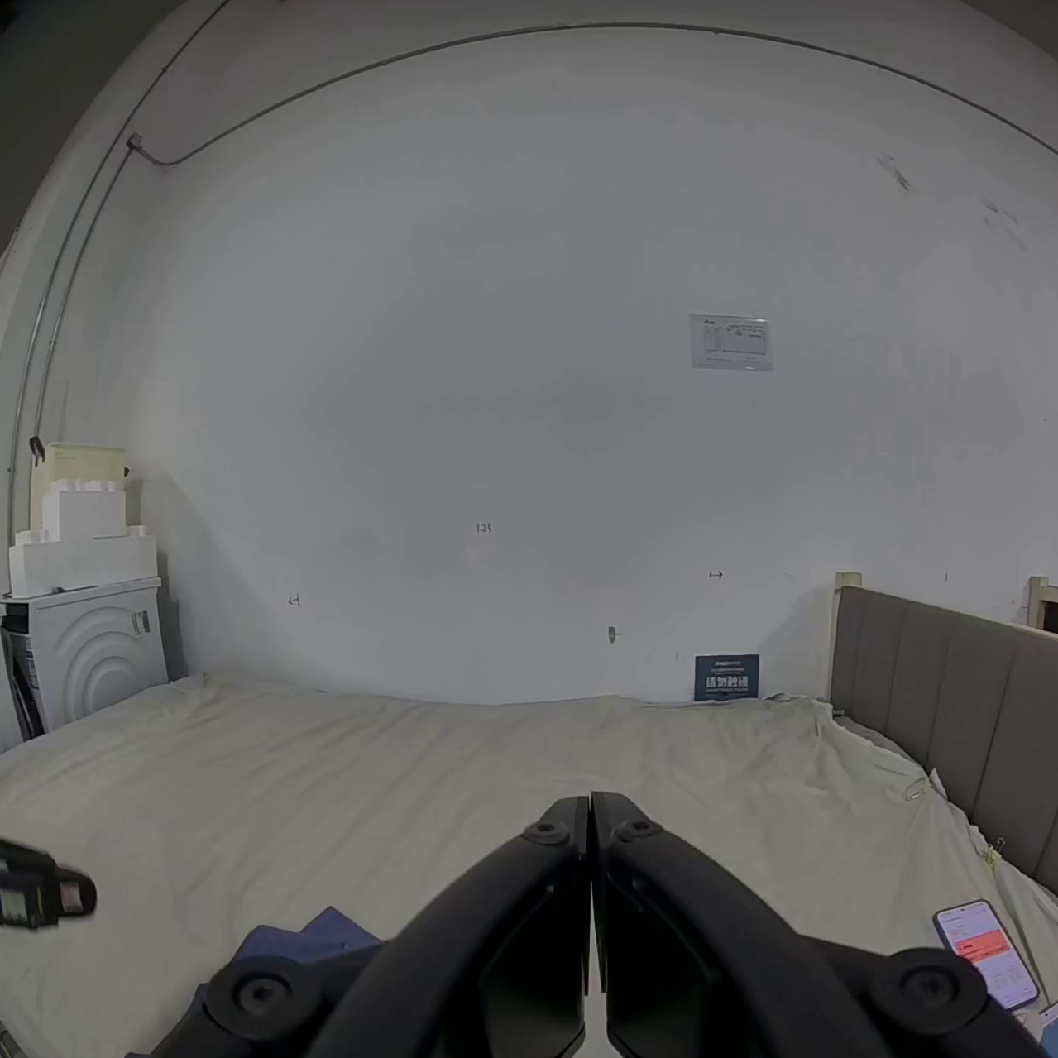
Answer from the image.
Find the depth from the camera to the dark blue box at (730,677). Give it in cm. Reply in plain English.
About 122.8 cm.
